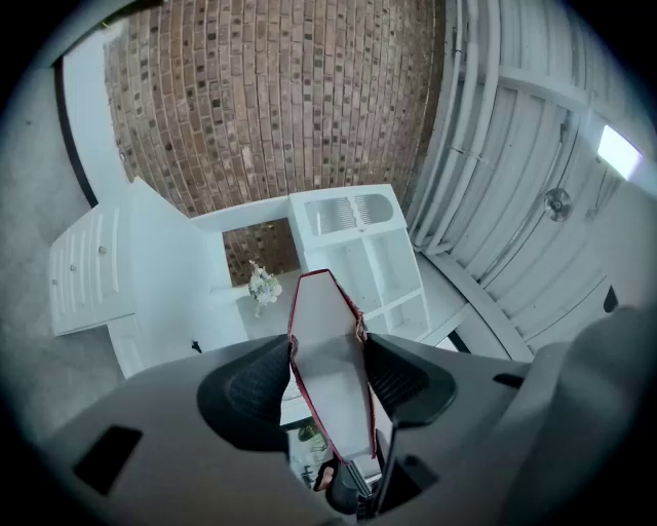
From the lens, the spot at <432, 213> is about 52.9 inches away.
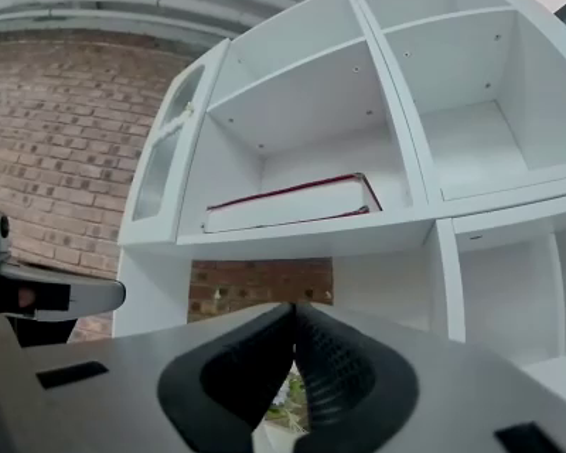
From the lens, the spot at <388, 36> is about 10.3 inches away.
